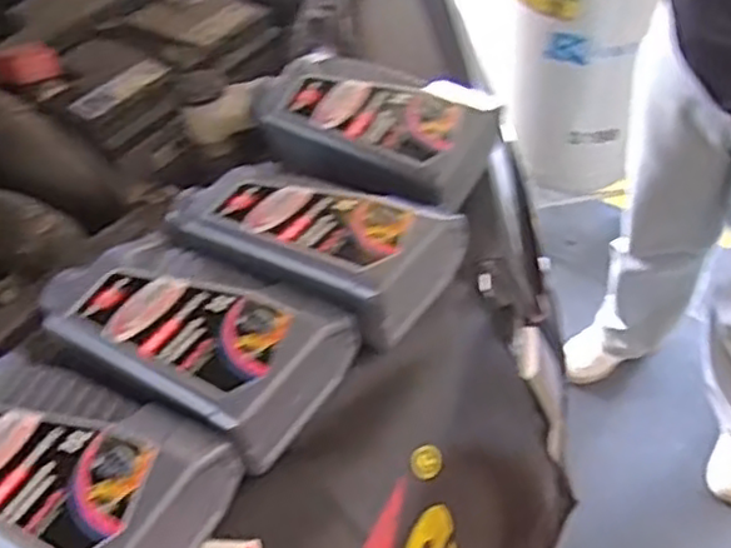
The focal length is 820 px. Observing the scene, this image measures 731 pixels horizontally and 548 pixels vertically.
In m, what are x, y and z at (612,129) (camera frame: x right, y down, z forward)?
(0.565, -0.330, 1.845)

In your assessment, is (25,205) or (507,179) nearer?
(25,205)

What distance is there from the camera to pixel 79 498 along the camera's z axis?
46.6cm

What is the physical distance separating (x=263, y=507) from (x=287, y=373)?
0.289ft

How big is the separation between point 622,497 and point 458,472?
1.20 meters

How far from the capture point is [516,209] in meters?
0.85

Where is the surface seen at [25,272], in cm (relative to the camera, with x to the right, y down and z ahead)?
(-28.2, -0.2, 68.9)

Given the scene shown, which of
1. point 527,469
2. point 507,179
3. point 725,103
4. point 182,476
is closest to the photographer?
point 182,476

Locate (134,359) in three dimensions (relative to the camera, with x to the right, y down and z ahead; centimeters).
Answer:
(-14.9, 5.6, 53.5)

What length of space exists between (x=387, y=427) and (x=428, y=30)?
0.47 meters

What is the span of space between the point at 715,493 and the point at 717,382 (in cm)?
21.7

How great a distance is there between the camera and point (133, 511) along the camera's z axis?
457mm

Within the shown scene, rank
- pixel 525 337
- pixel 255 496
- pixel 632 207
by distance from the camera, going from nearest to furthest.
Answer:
1. pixel 255 496
2. pixel 525 337
3. pixel 632 207

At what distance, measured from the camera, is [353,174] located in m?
0.69

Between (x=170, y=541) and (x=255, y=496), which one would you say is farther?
(x=255, y=496)

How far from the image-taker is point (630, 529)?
1634mm

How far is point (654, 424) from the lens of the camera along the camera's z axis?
1683 mm

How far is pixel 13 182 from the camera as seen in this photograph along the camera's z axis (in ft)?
2.57

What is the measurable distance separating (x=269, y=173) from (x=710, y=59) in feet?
2.21

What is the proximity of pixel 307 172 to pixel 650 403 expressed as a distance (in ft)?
4.12

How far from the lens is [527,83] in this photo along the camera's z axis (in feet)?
6.11

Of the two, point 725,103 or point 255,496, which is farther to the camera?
point 725,103

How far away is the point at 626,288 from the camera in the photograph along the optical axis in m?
1.63
